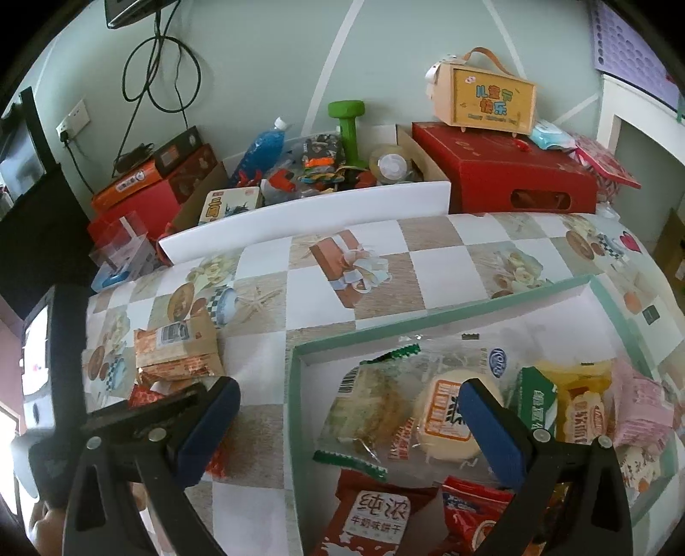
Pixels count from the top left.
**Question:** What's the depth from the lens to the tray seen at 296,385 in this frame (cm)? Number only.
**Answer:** 17.4

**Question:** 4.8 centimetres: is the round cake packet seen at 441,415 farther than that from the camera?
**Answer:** yep

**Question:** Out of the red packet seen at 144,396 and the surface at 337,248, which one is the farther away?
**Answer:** surface at 337,248

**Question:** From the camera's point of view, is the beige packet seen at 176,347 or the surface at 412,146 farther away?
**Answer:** surface at 412,146

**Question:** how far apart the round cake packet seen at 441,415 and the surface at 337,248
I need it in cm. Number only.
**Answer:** 20.0

